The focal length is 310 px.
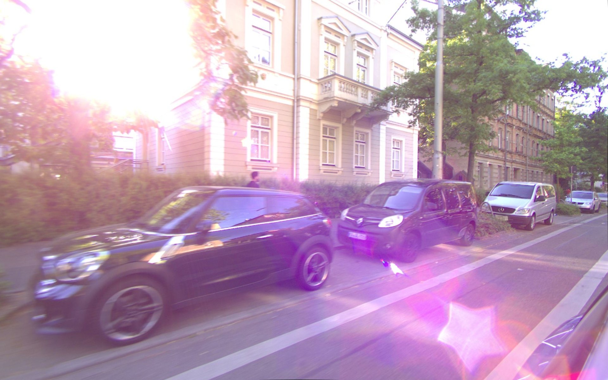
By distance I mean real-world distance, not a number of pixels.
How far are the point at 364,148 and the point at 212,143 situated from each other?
8.39m

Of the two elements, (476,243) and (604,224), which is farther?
(604,224)

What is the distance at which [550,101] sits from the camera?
4132 centimetres

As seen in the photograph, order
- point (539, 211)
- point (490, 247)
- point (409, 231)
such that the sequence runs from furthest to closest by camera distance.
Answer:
point (539, 211) → point (490, 247) → point (409, 231)

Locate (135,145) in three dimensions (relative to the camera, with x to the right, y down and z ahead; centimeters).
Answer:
(-991, -235, 1891)

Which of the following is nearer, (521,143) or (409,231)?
(409,231)

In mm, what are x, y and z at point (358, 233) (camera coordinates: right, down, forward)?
(1276, 989, 6862)

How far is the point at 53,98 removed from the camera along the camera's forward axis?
445 inches

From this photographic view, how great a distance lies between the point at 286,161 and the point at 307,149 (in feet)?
3.62

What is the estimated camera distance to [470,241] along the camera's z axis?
28.4ft

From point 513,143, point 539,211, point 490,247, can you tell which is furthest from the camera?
point 513,143

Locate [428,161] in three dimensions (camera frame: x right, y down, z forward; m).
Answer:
(11.72, -2.15, 28.71)

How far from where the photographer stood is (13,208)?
253 inches

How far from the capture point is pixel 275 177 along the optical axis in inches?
493

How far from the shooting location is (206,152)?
435 inches

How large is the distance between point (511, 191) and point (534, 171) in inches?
1104

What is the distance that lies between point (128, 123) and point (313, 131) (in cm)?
748

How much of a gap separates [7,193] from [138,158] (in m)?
13.0

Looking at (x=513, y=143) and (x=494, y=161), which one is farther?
(x=513, y=143)

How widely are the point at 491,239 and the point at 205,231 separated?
8.57 meters

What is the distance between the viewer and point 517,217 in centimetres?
1229

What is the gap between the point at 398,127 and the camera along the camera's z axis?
18.3m

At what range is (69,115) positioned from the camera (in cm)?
827
